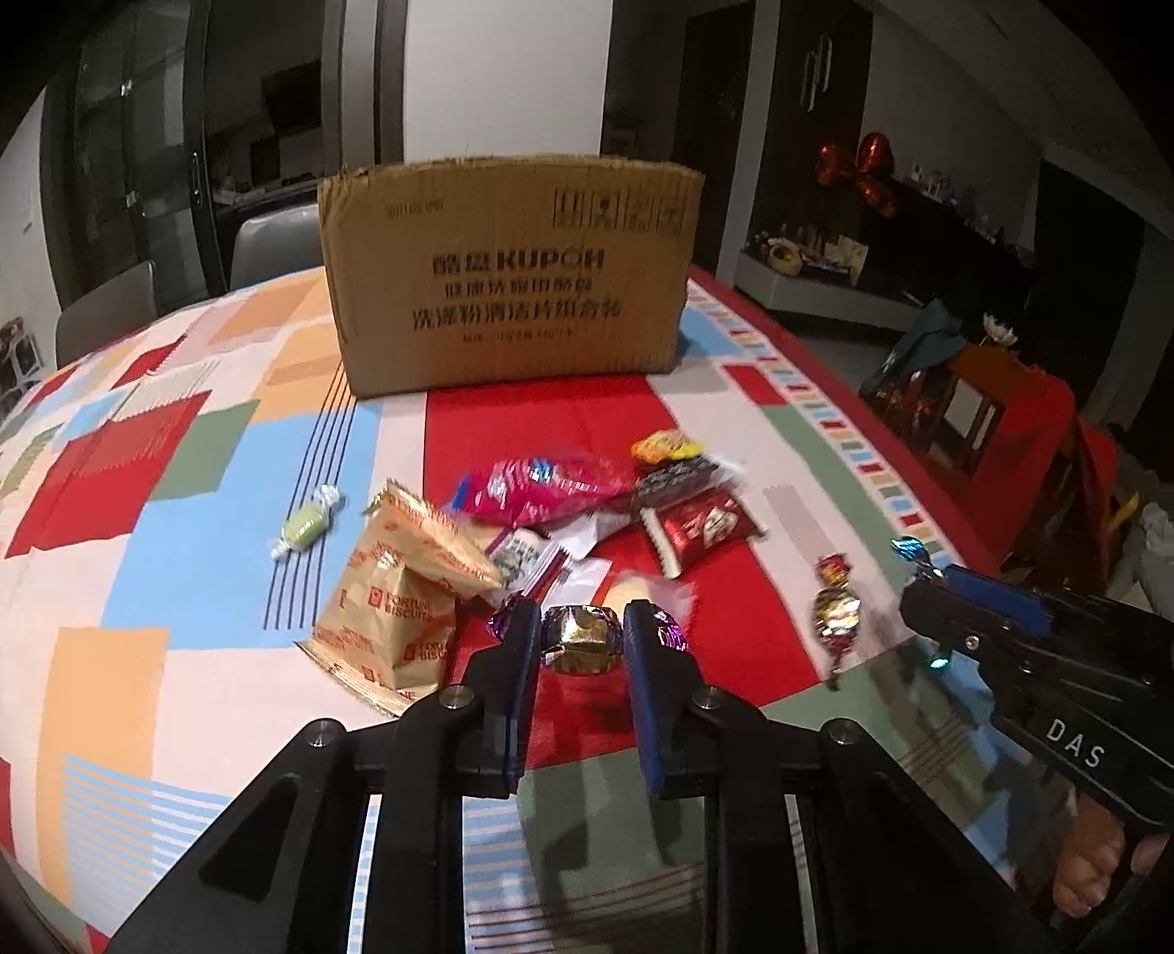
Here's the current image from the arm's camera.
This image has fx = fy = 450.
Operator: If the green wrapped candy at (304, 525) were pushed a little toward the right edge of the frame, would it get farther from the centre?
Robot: no
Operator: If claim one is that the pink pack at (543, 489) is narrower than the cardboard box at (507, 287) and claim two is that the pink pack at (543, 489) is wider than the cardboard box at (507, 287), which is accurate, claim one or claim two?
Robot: claim one
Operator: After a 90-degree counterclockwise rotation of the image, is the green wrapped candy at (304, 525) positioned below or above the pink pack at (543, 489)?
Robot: below
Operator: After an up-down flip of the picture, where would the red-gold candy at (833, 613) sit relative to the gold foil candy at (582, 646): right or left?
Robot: right
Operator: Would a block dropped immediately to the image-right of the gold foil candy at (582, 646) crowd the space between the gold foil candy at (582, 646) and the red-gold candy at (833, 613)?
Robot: yes
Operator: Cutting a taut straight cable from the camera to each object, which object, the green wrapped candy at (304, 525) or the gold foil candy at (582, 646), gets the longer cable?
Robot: the green wrapped candy
